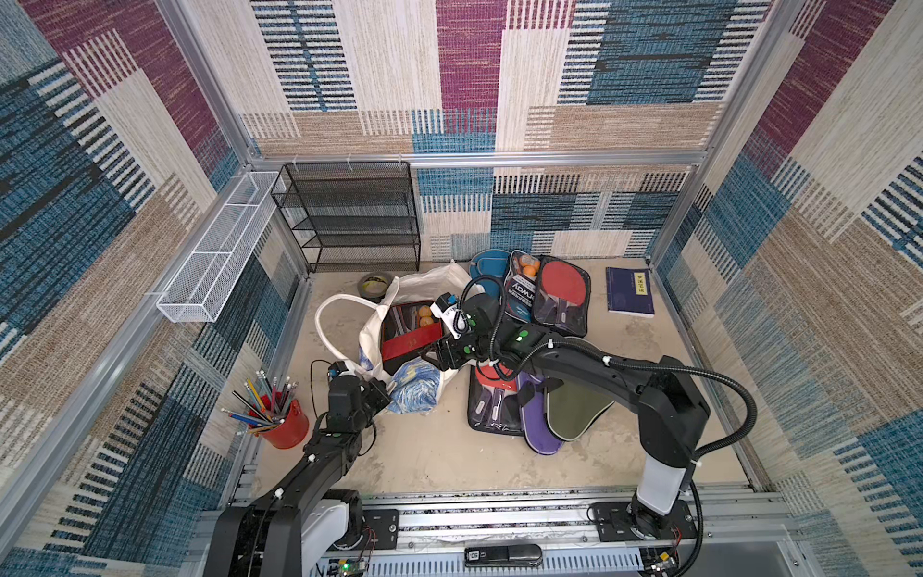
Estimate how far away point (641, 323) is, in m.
1.072
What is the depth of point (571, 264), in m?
1.167
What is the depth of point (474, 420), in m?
0.873
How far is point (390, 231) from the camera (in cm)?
116.9
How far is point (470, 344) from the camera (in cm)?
71.4
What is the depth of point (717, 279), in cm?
96.4
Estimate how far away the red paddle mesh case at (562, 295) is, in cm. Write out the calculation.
Edges: (535, 291), (590, 299)
Physical span ≈ 17.4 cm
Span in pixels = √((590 - 535)² + (299 - 291)²) = 56 px
Focal length ≈ 360 px
Distance from the camera = focal length · physical span / span in pixels = 360 · 17.4 / 56 = 111.9 cm
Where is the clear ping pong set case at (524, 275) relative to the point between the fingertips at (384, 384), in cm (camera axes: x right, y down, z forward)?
38.3, -28.5, 22.0
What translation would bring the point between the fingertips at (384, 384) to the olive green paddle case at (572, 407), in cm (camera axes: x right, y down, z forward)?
45.2, 4.4, -4.8
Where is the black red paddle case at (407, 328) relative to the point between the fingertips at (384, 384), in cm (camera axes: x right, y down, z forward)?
3.8, -13.0, 12.6
